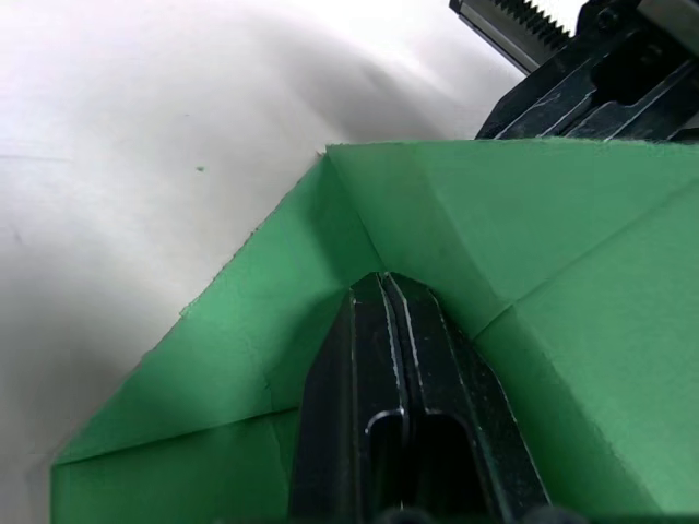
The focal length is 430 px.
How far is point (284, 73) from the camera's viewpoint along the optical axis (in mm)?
156

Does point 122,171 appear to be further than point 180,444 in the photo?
Yes

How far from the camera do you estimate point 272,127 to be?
0.14m

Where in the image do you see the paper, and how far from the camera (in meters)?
(568, 283), 0.064 meters

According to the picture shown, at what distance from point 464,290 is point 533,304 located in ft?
0.04

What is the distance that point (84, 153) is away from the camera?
106 mm

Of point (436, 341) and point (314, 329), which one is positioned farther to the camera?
point (314, 329)

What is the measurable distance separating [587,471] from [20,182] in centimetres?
12.2

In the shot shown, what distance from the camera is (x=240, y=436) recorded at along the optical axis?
8.2 centimetres

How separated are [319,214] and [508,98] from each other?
53mm

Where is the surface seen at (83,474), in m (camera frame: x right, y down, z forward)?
(-0.046, 0.037, 0.073)

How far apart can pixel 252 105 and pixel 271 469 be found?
0.355ft

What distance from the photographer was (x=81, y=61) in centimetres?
12.2

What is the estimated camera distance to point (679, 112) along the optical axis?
0.311 ft

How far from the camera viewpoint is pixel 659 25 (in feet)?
0.31

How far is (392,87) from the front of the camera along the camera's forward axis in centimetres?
18.2

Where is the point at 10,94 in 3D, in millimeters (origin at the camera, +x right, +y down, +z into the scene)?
(-85, -42, 107)

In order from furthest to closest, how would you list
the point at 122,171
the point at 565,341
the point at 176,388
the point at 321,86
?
the point at 321,86 > the point at 122,171 > the point at 176,388 > the point at 565,341
